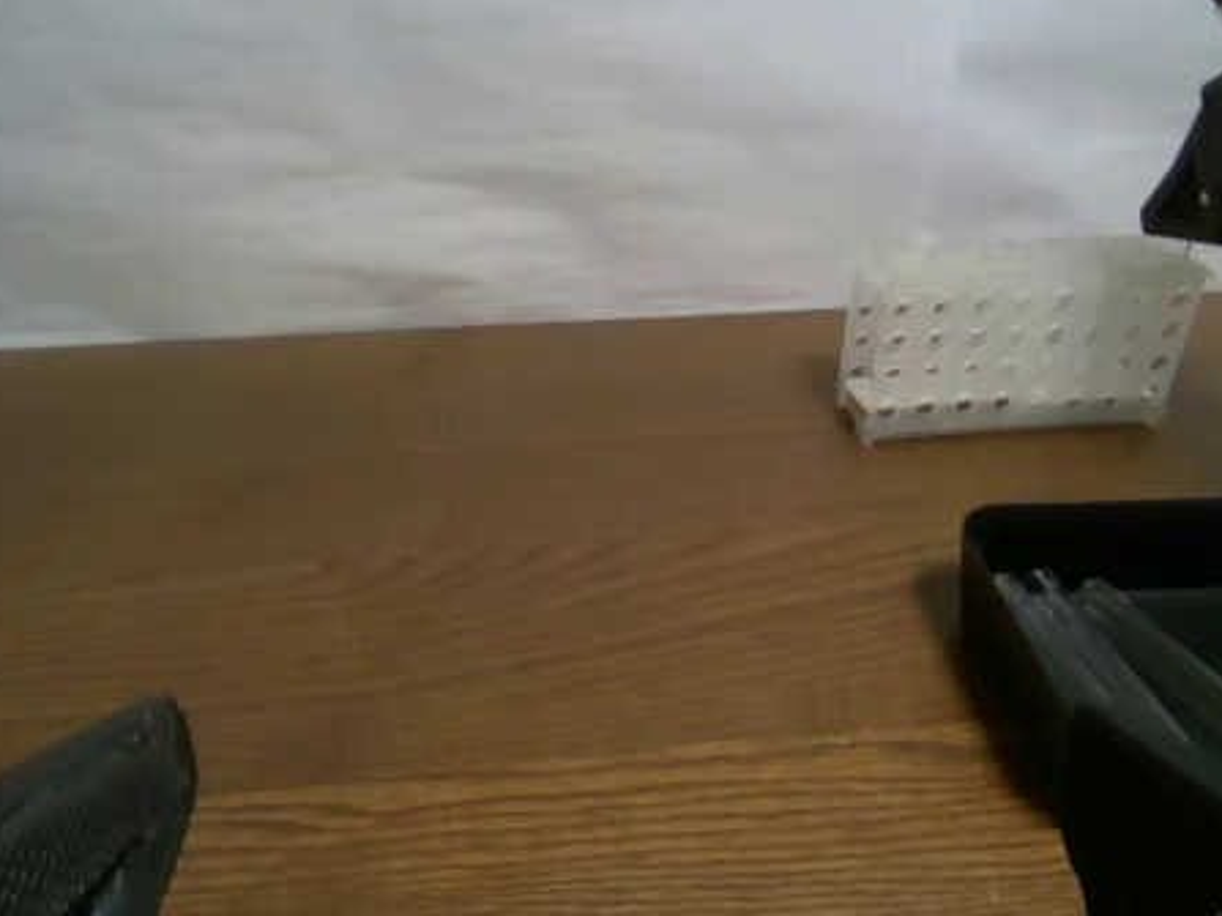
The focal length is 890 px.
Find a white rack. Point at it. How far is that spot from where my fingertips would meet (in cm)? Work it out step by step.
Where the fingertips would meet: pixel (620, 754), depth ≈ 9.6 cm
White rack: pixel (1010, 337), depth ≈ 46.6 cm
Forward = object depth − fingertip depth = 46.6 − 9.6 = 37.0 cm
Right of the fingertips ≈ 20.7 cm
Down from the fingertips ≈ -8.2 cm
Total distance = √(forward² + right² + down²) = √(37.0² + 20.7² + (-8.2)²) = 43.2 cm
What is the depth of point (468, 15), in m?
0.536
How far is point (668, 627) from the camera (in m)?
0.363
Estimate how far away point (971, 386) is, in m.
0.479
